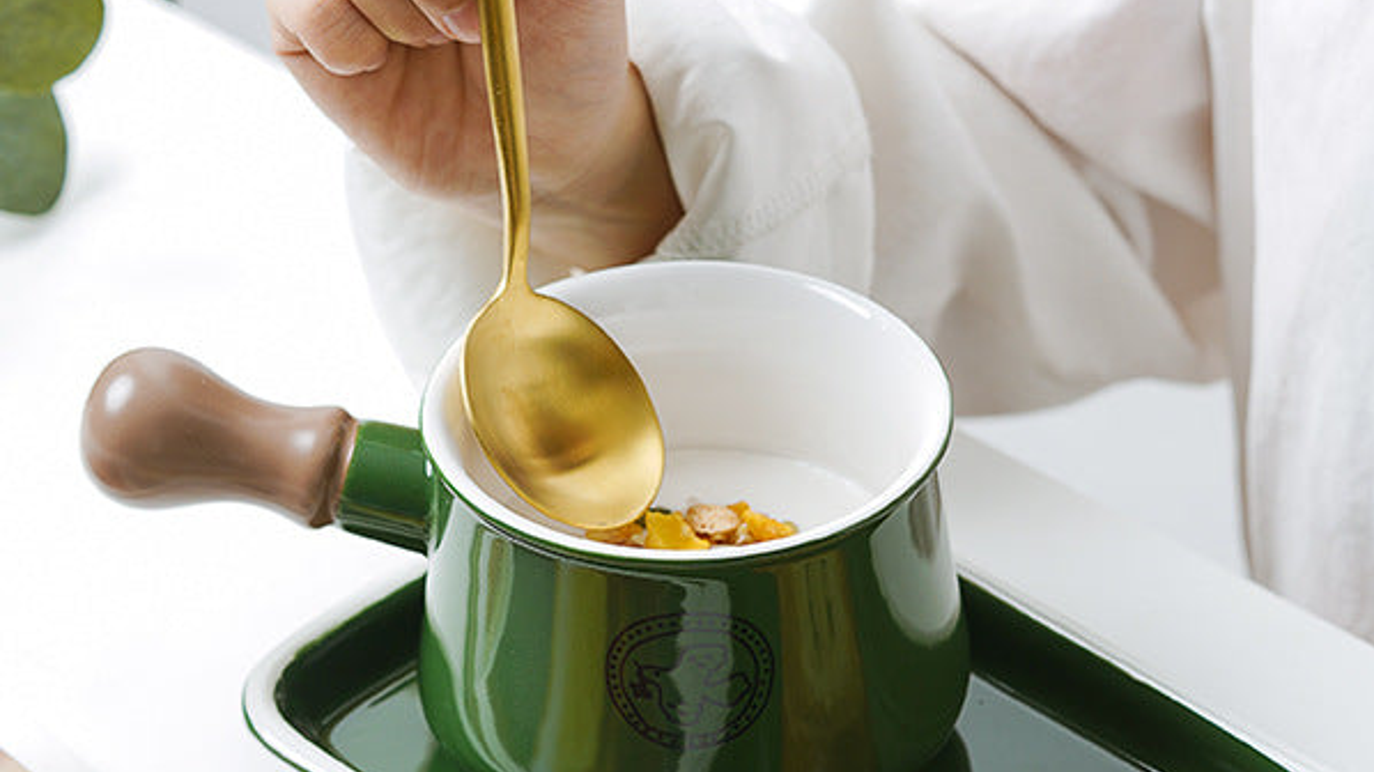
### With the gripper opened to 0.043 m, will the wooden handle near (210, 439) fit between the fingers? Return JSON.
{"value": true}

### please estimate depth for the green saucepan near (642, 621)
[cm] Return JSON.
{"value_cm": 74.3}

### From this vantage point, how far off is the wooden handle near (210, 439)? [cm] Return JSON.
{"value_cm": 80.5}

